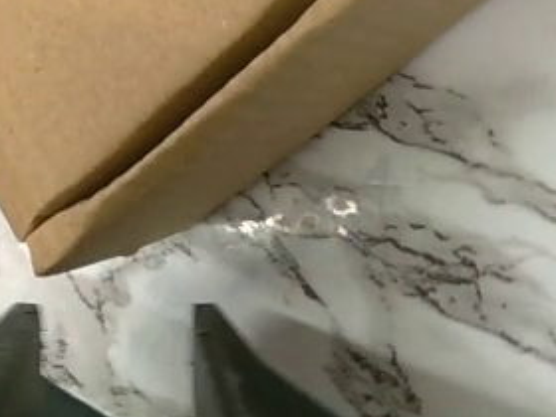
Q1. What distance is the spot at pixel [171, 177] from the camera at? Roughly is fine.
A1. 5 in

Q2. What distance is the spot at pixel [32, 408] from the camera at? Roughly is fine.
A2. 5 in

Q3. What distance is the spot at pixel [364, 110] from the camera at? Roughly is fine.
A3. 6 in

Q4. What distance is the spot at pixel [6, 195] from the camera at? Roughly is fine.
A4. 5 in

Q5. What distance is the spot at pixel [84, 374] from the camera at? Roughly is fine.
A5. 7 in

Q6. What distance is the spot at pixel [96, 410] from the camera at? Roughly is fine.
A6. 7 in

